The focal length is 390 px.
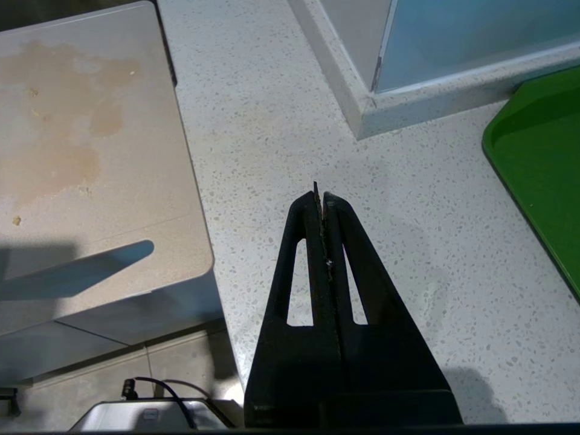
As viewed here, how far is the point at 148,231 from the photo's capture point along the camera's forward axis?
355mm

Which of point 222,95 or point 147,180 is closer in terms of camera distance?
point 147,180

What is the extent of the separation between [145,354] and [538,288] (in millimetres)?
1058

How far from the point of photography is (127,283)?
33.4 cm

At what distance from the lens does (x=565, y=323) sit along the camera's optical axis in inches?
12.43

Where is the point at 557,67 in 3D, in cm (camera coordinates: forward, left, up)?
(40.8, -27.9, 15.7)

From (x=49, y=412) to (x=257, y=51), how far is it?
1.125 m

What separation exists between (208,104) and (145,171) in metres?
0.101

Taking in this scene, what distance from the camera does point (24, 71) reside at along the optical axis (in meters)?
0.440

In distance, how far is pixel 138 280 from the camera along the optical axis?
1.101 feet

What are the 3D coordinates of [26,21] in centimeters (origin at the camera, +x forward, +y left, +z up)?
(69.8, 48.0, 35.7)

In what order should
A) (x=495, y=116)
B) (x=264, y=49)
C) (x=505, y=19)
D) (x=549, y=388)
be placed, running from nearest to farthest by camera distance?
(x=549, y=388) < (x=505, y=19) < (x=495, y=116) < (x=264, y=49)

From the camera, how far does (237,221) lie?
0.361 meters

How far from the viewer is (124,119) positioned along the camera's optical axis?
40.9cm

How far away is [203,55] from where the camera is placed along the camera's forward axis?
0.453m

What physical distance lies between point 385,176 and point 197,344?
0.922m
